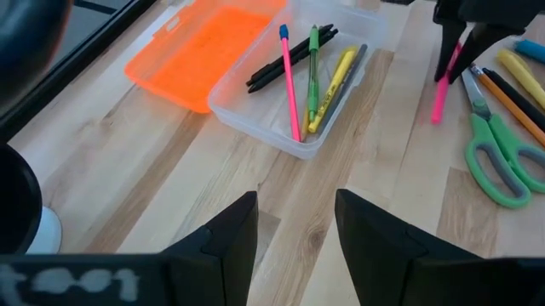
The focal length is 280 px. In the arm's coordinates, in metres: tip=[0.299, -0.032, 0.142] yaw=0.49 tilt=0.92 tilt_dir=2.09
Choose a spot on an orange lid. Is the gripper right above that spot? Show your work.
Orange lid: pixel (205, 51)
Where the gripper would land: (295, 272)
Gap right in the picture ≈ -0.113 m
Gap up in the picture ≈ 0.289 m
Picture right, in the arm's axes = (cos(yaw), sin(yaw)) = (cos(0.49), sin(0.49)) = (0.882, 0.471)
Picture up, in the arm's axes = (-sin(yaw), cos(yaw)) = (-0.471, 0.882)
Move = gap right * picture right + gap up * picture up = -0.113 * (0.882, 0.471) + 0.289 * (-0.471, 0.882) = (-0.236, 0.202) m
Target = tip + move = (0.299, -0.032) + (-0.236, 0.202) = (0.063, 0.170) m
Length of the move = sqrt((-0.236)^2 + 0.202^2) = 0.311 m
Lined up (within 0.02 m)? 0.311 >= 0.02, so no
